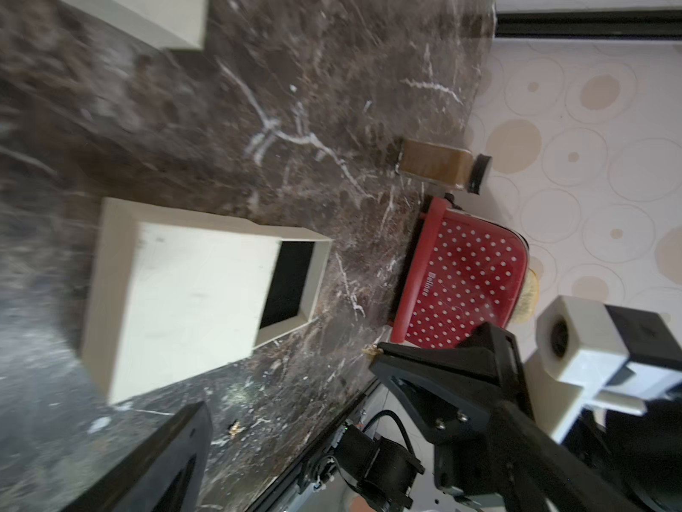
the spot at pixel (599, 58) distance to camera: 0.53 m
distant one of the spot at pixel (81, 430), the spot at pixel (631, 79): the spot at pixel (631, 79)
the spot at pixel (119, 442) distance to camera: 0.18 m
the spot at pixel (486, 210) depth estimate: 0.65 m
